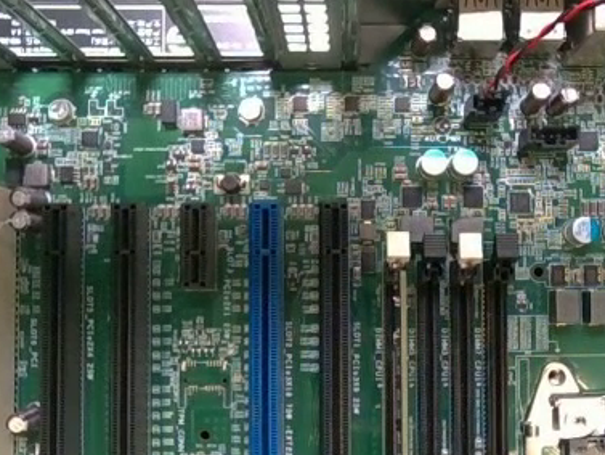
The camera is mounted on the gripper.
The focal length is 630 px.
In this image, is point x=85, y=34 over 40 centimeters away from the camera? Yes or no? no
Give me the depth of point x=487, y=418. 18.4 centimeters
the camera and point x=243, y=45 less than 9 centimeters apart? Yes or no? no
